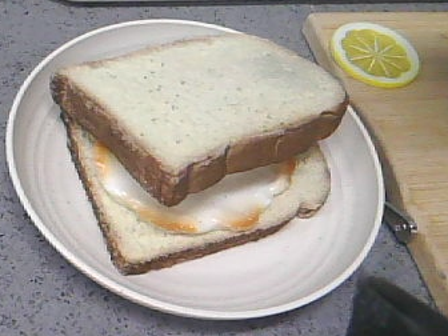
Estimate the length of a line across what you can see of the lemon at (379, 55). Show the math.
Physical size: about 6.0 cm
Opposite edges: (331, 40), (419, 69)
Size in the image = sqrt((419 - 331)^2 + (69 - 40)^2) = 93 px
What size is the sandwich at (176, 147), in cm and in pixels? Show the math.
Physical size: about 14.7 cm
Opposite edges: (80, 177), (346, 97)
Size in the image = sqrt((346 - 80)^2 + (177 - 97)^2) = 278 px
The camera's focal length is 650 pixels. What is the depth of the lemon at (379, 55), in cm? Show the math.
Depth = focal length * physical size / size in the image = 650 * 6.0 / 93 = 41.9 cm
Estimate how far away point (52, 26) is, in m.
0.422
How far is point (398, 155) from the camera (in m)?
0.375
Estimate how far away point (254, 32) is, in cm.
44.9
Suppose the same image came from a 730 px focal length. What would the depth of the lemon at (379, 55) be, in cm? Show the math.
Depth = focal length * physical size / size in the image = 730 * 6.0 / 93 = 47.1 cm
